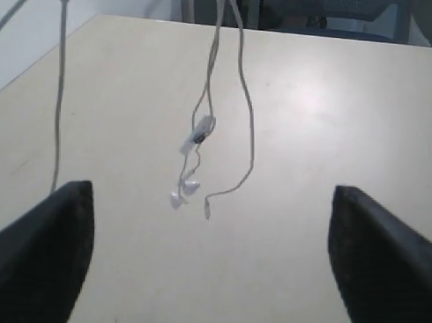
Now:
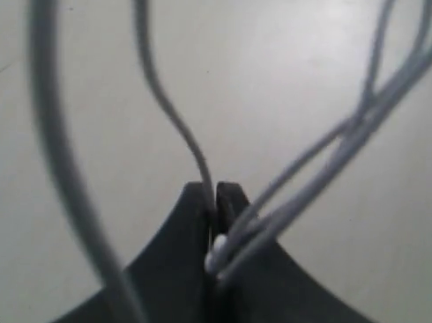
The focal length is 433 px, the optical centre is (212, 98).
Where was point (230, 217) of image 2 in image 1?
on the gripper
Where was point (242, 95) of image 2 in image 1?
[211, 164]
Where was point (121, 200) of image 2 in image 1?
[120, 250]
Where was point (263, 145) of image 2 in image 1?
[228, 199]
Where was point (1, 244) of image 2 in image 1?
hidden
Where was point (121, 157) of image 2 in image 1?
[119, 219]
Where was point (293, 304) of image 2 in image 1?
on the gripper
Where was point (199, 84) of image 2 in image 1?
[177, 158]
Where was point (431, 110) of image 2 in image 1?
[357, 161]
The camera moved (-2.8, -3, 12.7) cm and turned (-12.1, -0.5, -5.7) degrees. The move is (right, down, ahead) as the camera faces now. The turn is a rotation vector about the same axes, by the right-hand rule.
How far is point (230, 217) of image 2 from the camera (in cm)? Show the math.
Same point in image 1: it moves with the camera, so can't triangulate
Depth by eye ~ 9.4 cm
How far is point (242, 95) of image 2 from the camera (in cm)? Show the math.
Same point in image 1: (211, 164)
Lens distortion: small
Without the rotation = (211, 164) rotated by (12.1, 0.5, 5.7) degrees = (213, 72)
Disparity in x = 213 - 242 = -29 px
Pixels from centre = 213 - 212 = 1 px
Depth = (focal length * move right - pixels from centre * move ahead) / disparity = (433 * (-2.8) - 1 * 12.7) / (-29) = (-1212.4 - 12.7) / (-29) = -1225.1 / (-29) = 42.2 cm
